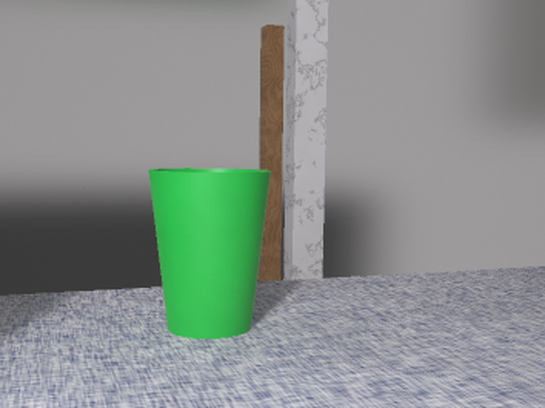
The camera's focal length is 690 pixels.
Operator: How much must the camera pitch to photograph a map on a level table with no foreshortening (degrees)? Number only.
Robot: 85
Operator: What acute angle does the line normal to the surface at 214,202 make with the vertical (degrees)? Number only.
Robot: 83
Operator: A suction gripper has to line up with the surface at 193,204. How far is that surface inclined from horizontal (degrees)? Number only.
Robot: 83
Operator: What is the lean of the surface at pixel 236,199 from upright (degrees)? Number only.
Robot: 6
